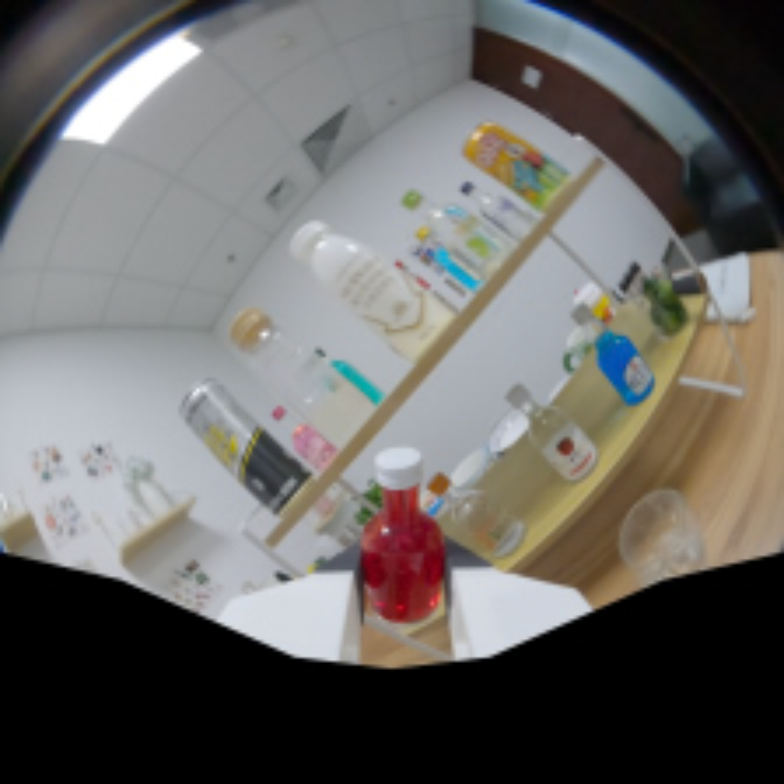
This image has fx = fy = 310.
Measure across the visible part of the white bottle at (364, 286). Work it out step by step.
True size ≈ 4.6 cm
Edges: (347, 307), (387, 262)
Apparent size = √((387 - 347)² + (307 - 262)²) = 60 px
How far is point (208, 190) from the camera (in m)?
1.181
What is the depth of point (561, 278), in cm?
181.6
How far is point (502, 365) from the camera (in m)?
1.954
